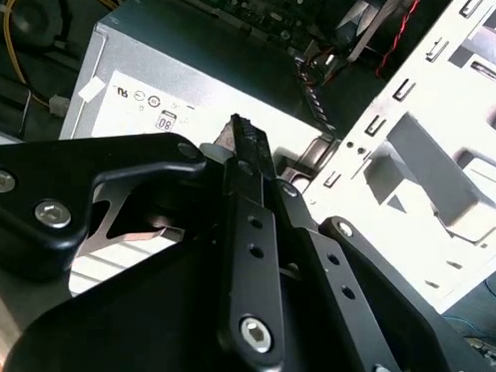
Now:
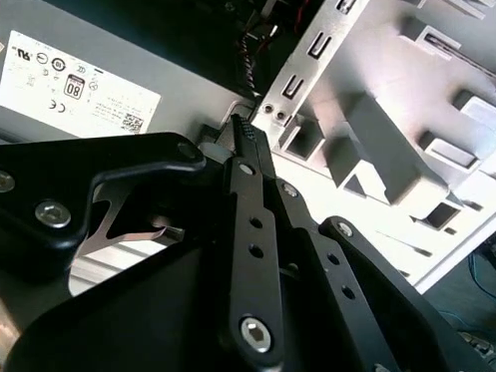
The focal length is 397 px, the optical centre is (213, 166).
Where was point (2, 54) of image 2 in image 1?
[102, 92]
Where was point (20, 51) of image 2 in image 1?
[120, 89]
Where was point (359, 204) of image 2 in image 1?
[395, 219]
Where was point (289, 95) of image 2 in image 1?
[371, 132]
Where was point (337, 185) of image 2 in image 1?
[380, 202]
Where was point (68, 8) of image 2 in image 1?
[167, 51]
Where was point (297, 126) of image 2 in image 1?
hidden
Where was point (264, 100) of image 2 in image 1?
[347, 136]
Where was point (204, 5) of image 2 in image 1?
[260, 33]
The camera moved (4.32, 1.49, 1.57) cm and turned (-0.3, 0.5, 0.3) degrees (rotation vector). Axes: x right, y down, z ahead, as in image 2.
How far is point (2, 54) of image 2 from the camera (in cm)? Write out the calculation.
Match in image 1: (102, 92)
Lens distortion: small
Without the rotation = (102, 92) rotated by (0.3, -0.5, -0.3) degrees = (98, 90)
Shift in x = 98 - 2 = 96 px
Pixels from centre = 98 - 213 = -115 px
Depth = (focal length × move right - pixels from centre × move ahead) / shift = (397 × 4.32 - (-115) × 1.57) / 96 = (1715.04 - (-180.55)) / 96 = 1895.59 / 96 = 19.7 cm
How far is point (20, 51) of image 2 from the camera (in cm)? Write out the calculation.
Match in image 1: (120, 89)
Lens distortion: small
Without the rotation = (120, 89) rotated by (0.3, -0.5, -0.3) degrees = (116, 87)
Shift in x = 116 - 20 = 96 px
Pixels from centre = 116 - 213 = -97 px
Depth = (focal length × move right - pixels from centre × move ahead) / shift = (397 × 4.32 - (-97) × 1.57) / 96 = (1715.04 - (-152.29)) / 96 = 1867.33 / 96 = 19.5 cm
